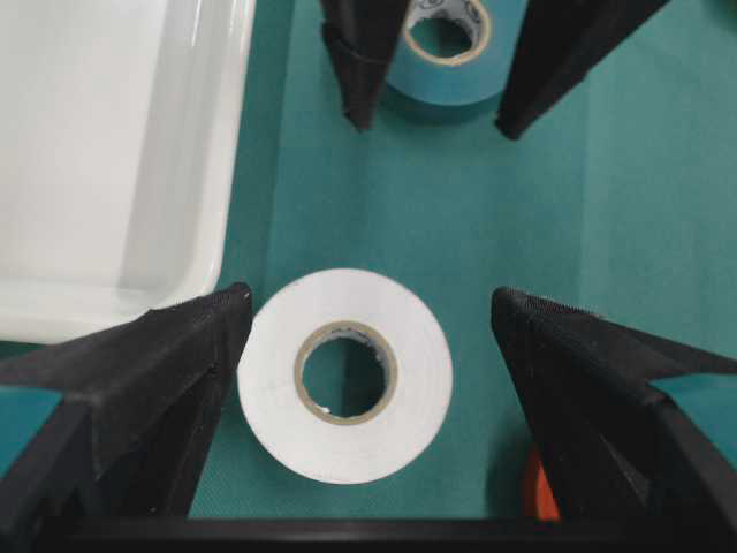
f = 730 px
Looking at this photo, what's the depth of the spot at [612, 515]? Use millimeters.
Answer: 107
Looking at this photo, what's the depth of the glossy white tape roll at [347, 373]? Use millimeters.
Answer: 275
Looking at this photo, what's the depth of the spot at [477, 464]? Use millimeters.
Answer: 271
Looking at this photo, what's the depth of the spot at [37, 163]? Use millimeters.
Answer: 282
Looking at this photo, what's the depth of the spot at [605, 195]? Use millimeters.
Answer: 306
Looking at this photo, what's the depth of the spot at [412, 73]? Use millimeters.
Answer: 292
